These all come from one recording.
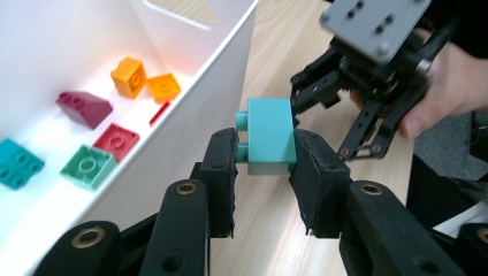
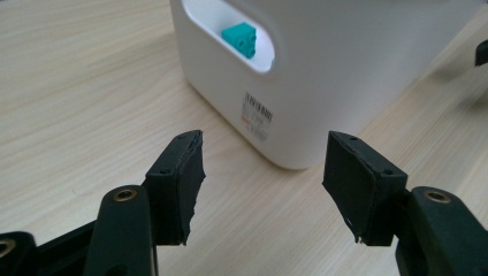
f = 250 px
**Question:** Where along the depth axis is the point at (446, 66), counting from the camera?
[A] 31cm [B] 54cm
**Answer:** A

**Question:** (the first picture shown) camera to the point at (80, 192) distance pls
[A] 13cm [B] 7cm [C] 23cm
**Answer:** C

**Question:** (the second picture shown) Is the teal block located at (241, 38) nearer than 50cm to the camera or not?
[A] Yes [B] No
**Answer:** A

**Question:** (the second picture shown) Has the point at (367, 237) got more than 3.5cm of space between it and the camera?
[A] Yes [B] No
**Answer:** A

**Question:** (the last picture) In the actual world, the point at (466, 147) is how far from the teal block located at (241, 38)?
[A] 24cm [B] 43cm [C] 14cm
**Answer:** A

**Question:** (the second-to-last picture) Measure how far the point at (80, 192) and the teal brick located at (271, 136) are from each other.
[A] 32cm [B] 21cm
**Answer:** B

